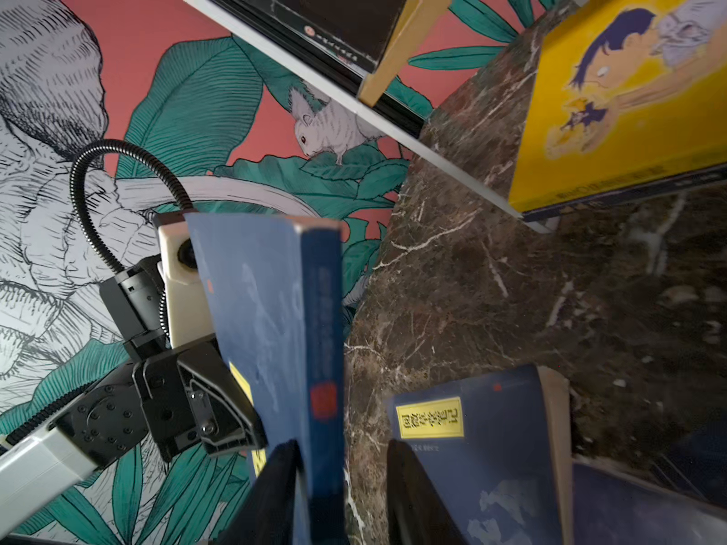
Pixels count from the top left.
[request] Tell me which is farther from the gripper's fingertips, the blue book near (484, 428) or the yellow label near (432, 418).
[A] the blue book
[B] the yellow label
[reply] B
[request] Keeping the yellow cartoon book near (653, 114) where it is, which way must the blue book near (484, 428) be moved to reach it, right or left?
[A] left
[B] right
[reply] B
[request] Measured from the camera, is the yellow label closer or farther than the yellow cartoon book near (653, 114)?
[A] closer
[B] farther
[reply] B
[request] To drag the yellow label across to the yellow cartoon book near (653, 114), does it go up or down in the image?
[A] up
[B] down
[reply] A
